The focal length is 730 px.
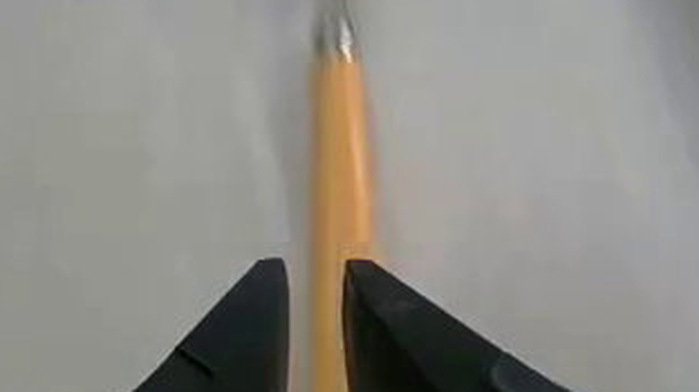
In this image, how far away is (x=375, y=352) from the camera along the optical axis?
8.8 centimetres

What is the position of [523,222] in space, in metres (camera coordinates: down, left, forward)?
(0.007, -0.042, 0.188)

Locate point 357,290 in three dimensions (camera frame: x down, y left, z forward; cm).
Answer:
(1.2, -0.1, 9.7)

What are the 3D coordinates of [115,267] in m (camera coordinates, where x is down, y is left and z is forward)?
(0.019, 0.063, 0.196)

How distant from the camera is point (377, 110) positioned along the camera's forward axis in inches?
7.68

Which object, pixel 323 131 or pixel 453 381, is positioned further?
pixel 323 131

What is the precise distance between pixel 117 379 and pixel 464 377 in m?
0.143

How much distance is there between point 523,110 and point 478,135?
0.042 feet

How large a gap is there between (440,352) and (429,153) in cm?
11.8

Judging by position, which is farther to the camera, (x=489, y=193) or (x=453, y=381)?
(x=489, y=193)

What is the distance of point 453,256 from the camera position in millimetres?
189

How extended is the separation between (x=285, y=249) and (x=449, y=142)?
5.0 centimetres

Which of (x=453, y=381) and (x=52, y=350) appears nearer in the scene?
(x=453, y=381)

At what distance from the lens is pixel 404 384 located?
0.079 meters

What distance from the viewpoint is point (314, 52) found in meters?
0.198

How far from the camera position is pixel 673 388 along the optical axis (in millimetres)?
181

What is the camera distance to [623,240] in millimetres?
186

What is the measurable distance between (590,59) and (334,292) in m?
0.087

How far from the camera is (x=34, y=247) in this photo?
19.9cm

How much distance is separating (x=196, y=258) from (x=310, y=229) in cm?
3.2

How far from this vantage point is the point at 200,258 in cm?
19.4
